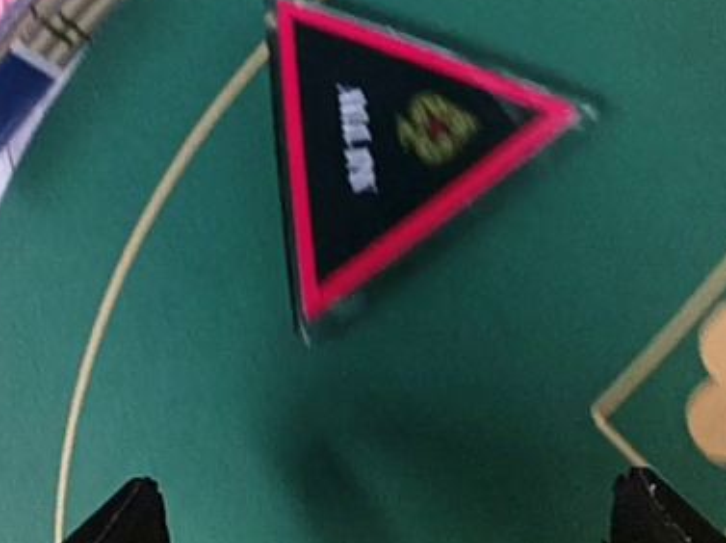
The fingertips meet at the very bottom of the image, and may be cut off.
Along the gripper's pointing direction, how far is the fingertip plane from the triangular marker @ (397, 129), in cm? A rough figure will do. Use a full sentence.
Along the tool axis, the triangular marker @ (397, 129) sits beyond the tool tip by 5 centimeters.
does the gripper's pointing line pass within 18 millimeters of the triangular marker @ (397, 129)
No
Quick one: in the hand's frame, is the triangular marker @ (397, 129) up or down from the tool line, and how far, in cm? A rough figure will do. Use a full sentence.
The up/down offset of the triangular marker @ (397, 129) from the tool axis, in the gripper's frame, is 4 centimeters up.
